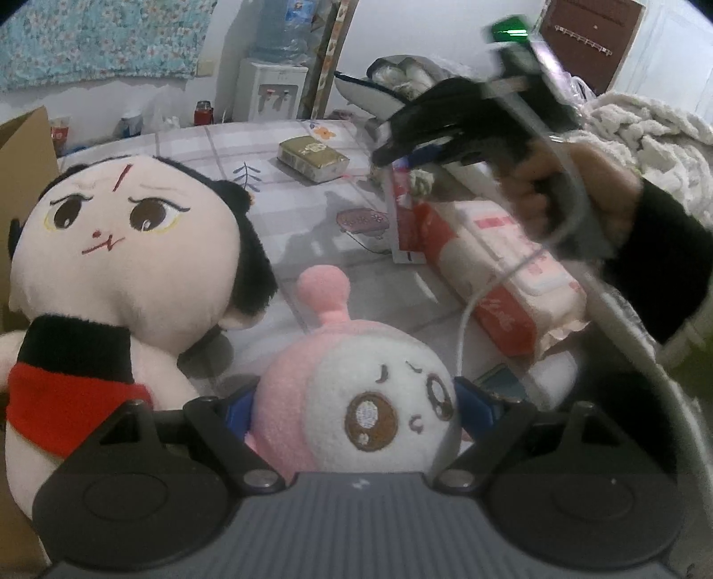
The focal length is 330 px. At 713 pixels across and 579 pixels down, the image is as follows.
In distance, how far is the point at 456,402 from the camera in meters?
0.120

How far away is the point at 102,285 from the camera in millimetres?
108

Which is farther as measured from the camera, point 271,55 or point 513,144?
point 271,55

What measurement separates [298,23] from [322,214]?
1.357 m

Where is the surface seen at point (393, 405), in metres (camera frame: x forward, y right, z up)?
(0.105, 0.011, -0.032)

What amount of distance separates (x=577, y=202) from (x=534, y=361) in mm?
140

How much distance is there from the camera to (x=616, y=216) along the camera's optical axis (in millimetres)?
165

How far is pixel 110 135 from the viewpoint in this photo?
43.57 inches

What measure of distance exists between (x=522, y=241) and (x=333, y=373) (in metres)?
0.264

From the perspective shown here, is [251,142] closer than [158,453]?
No

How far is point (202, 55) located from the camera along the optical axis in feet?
3.592

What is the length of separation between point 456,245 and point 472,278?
0.114ft

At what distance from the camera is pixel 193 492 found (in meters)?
0.050

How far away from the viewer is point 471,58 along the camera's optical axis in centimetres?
179.0

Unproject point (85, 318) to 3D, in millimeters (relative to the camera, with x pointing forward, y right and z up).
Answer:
(103, -113, -5)

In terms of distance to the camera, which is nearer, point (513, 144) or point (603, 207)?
point (603, 207)

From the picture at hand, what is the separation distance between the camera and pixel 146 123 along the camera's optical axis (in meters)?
1.106

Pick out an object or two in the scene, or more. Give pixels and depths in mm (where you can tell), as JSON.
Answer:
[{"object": "tube", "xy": [401, 214], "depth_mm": 309}, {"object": "red scarf", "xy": [74, 407]}]
